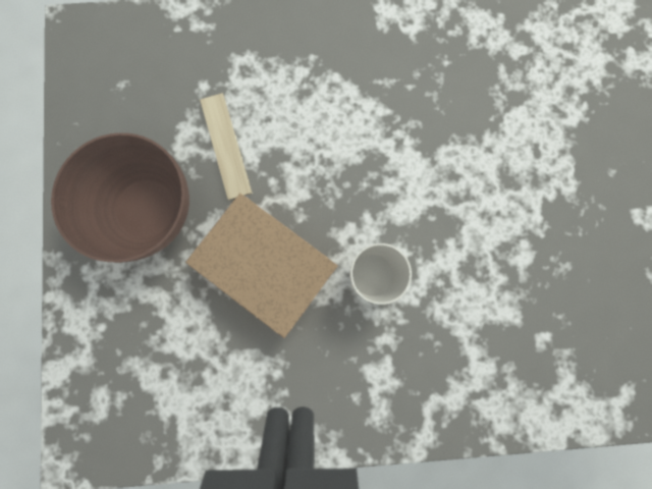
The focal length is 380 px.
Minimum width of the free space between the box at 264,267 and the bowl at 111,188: 2.2 cm
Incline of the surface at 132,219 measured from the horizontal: 0 deg
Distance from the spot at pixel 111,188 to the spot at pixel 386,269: 30.2 cm
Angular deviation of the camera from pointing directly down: 7 deg
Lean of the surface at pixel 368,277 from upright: 90 deg
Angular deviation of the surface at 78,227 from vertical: 19 deg
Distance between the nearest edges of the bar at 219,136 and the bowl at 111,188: 4.0 cm
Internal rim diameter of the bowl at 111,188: 11.8 cm
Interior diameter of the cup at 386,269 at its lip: 5.2 cm
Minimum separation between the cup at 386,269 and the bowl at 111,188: 16.4 cm
